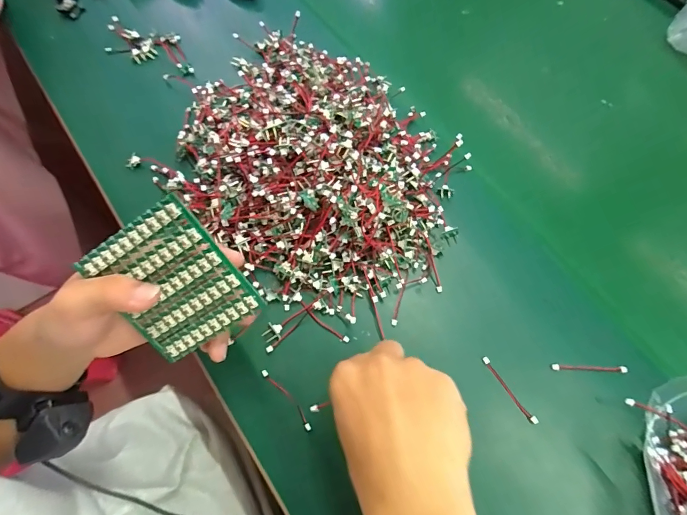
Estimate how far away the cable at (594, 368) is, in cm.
31.3
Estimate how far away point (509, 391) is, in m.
0.30
